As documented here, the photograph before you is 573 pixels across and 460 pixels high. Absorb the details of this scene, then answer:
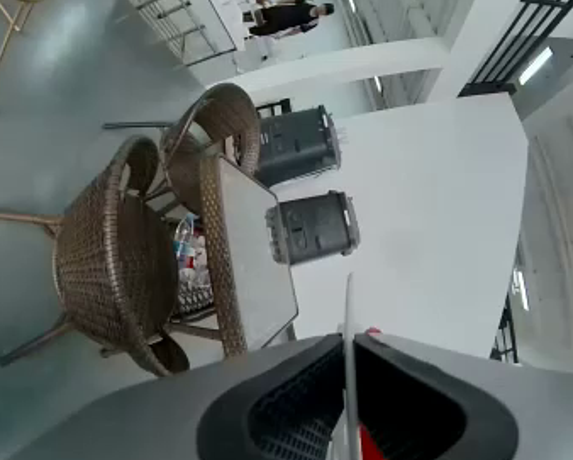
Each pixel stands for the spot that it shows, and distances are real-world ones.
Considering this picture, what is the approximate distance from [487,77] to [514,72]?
0.400m

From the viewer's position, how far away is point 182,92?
1.669 m

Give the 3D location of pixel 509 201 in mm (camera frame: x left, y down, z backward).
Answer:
(-2568, -306, -2258)

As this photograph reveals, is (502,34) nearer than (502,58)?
Yes

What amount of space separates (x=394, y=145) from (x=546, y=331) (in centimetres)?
695.5

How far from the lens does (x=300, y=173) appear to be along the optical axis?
2350mm

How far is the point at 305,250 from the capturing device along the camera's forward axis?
2.094m

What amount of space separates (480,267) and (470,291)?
297 mm

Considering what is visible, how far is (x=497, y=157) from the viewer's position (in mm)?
2306

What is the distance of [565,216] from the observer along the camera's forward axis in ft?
11.583

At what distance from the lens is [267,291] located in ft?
2.944

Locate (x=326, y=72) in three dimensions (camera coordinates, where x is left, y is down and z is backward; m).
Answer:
(-0.299, -1.370, -1.970)

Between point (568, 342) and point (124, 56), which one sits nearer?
point (124, 56)

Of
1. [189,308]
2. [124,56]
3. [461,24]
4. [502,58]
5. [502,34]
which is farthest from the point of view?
[502,58]

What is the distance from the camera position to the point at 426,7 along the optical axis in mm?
2074

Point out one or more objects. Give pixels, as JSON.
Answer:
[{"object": "strawberry", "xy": [375, 459]}, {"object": "plate", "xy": [348, 340]}]

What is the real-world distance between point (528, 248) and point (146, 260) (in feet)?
25.842

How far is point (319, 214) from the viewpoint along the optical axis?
2087 millimetres
